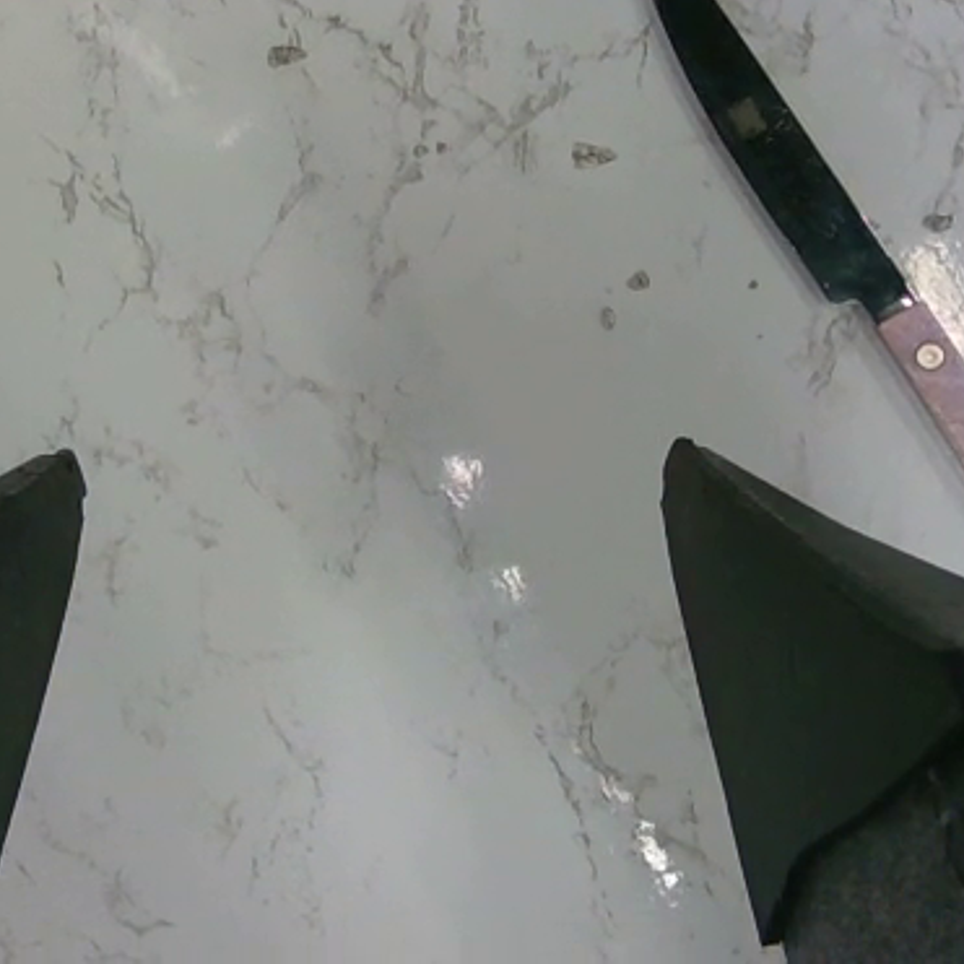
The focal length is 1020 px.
[request] Sighting down the gripper, is the knife at <832, 248> within 48 mm of that line?
[a] Yes
[b] No
[reply] b
[request] What advance is still needed to bring the fingertips level with the knife at <832, 248>?
[a] 561 mm
[b] 166 mm
[c] 305 mm
[d] 90 mm
[reply] d
